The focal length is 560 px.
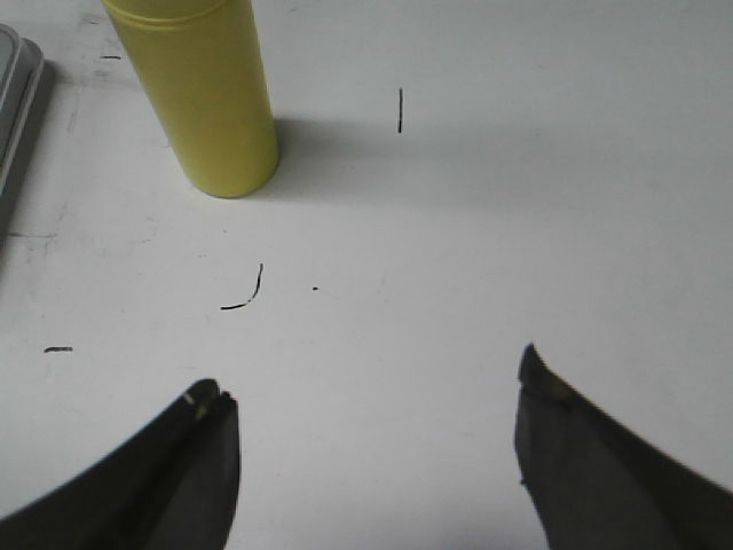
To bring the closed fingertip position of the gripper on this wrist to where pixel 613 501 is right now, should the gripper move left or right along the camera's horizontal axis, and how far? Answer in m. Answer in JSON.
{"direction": "right", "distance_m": 0.030}

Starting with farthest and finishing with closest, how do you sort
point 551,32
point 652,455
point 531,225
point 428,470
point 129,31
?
point 551,32 > point 531,225 > point 428,470 > point 129,31 > point 652,455

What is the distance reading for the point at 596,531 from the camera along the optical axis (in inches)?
3.16

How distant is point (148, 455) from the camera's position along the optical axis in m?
0.083

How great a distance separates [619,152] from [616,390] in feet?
0.536

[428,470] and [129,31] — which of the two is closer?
[129,31]

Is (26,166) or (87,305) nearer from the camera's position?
(87,305)

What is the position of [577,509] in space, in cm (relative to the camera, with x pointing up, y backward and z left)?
(-3.8, -8.7, -3.3)

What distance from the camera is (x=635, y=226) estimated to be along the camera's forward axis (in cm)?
36.1

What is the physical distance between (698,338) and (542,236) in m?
0.105

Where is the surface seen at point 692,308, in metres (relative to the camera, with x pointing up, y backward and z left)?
(-0.028, -0.338, -0.196)

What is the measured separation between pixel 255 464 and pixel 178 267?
0.125 m

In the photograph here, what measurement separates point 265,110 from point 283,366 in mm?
144

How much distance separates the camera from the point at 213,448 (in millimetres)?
101

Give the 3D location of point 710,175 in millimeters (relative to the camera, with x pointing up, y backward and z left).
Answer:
(57, -379, -231)

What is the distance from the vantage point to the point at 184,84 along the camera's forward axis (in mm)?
262

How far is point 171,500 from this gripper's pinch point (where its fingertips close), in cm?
4.6

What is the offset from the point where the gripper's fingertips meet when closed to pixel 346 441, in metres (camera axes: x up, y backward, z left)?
(-0.064, -0.185, 0.012)

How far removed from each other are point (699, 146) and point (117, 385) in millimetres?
400

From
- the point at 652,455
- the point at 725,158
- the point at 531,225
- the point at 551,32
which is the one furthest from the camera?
the point at 551,32

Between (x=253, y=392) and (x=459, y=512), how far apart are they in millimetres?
125

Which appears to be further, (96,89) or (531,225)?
(96,89)

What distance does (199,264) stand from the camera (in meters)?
0.342

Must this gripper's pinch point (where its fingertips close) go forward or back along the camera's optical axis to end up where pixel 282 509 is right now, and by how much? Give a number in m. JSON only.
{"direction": "forward", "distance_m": 0.171}

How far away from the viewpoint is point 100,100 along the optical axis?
38.9 cm

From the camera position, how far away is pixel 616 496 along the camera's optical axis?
0.240ft

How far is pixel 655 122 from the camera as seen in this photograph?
396mm
